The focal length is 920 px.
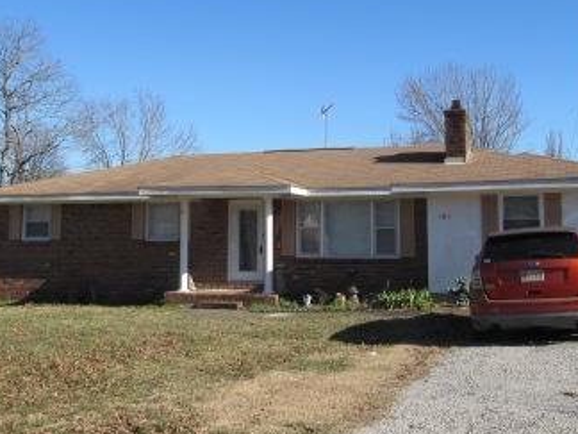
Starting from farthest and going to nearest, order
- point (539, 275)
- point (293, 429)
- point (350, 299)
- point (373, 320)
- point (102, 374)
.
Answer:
point (350, 299) → point (373, 320) → point (539, 275) → point (102, 374) → point (293, 429)

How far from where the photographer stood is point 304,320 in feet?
54.3

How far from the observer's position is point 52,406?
28.9 feet

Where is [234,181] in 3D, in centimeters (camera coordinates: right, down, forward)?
(-120, -79, 2019)

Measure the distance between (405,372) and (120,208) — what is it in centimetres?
1213

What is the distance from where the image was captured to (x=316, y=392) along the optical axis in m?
9.47

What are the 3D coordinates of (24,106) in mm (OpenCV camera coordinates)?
(-13755, -5744, 47257)

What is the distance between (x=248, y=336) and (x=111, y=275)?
26.6 ft

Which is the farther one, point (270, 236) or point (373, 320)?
point (270, 236)

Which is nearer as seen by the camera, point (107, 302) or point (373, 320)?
point (373, 320)

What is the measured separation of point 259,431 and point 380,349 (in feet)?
17.5

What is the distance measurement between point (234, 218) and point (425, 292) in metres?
4.78

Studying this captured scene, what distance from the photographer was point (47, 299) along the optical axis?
21.9m

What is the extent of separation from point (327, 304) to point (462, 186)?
3.71 meters

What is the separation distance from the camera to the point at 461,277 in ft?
63.6

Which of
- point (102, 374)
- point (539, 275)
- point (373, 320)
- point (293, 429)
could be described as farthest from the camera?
point (373, 320)

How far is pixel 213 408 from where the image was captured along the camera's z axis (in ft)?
28.3

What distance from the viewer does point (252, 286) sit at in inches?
812

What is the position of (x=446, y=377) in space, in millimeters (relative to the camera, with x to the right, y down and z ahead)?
(1738, 1759, 10304)

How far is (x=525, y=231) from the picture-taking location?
13061 mm

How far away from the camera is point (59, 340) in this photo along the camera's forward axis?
13.8 meters

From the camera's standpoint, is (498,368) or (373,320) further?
(373,320)

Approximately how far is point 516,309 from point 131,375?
5.36 meters
